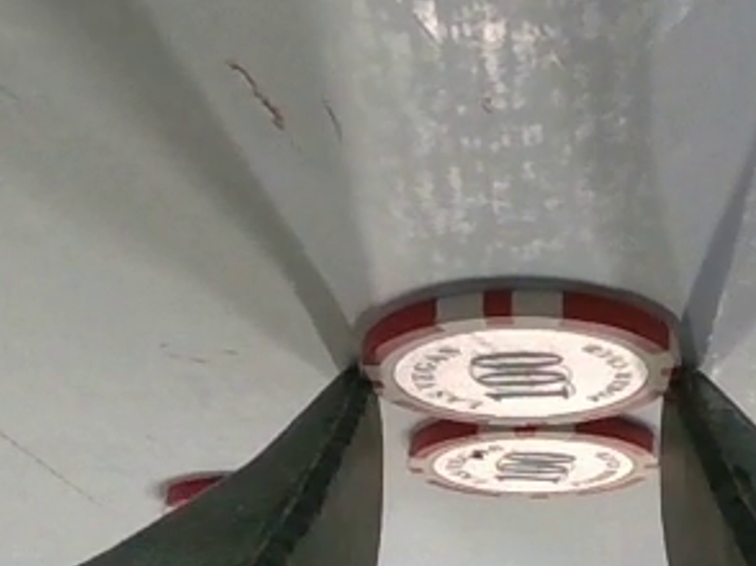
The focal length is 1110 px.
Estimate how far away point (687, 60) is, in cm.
8.5
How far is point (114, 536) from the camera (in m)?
0.239
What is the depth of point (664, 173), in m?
0.100
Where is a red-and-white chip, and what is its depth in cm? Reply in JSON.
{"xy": [482, 353], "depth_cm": 13.2}
